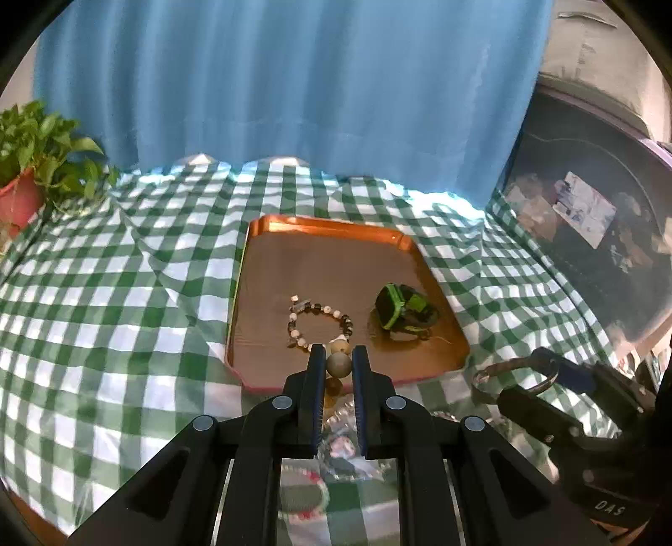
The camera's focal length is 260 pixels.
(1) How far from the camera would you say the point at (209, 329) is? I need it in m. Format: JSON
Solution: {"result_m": 0.23}
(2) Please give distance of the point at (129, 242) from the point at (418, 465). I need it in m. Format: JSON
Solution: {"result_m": 0.41}
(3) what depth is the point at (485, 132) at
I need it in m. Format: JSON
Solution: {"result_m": 0.46}
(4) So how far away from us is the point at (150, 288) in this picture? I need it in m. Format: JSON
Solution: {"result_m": 0.24}
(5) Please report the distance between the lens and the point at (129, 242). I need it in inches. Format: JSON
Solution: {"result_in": 11}
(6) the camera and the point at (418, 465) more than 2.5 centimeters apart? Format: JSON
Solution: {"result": true}
